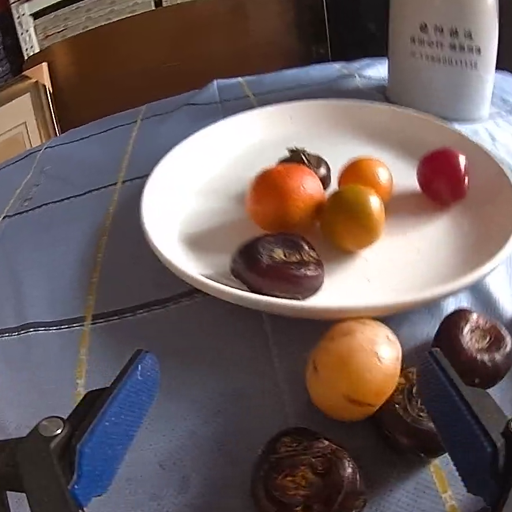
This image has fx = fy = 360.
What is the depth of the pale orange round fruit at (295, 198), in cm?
20.5
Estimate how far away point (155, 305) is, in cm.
19.9
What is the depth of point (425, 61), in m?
0.33
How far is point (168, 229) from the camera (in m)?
0.21
